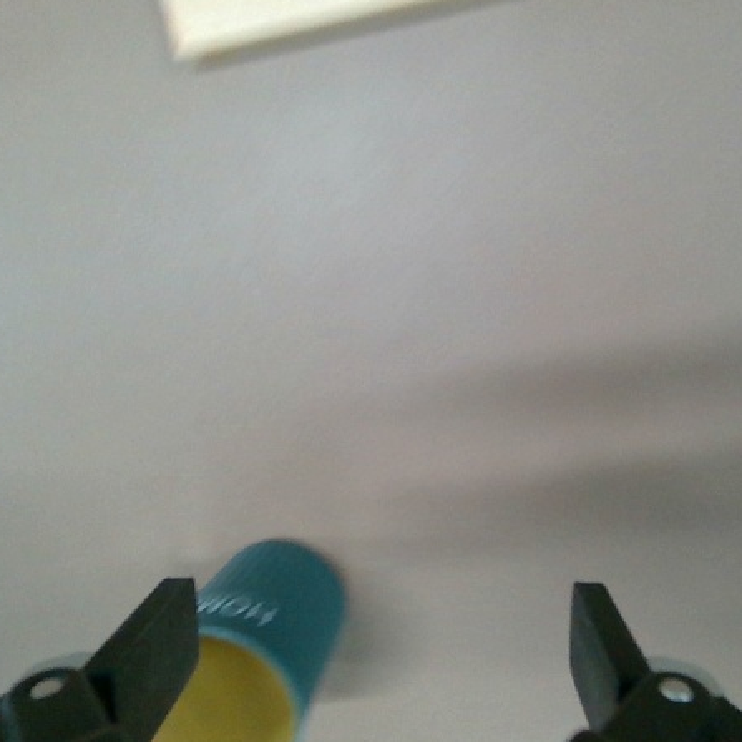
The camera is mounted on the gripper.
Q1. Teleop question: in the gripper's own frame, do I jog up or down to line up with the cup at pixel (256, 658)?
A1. It's down.

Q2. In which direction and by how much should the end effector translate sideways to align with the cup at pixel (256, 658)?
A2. Around 5.9 cm to the left.

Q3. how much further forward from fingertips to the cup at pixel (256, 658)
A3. 8.2 cm.

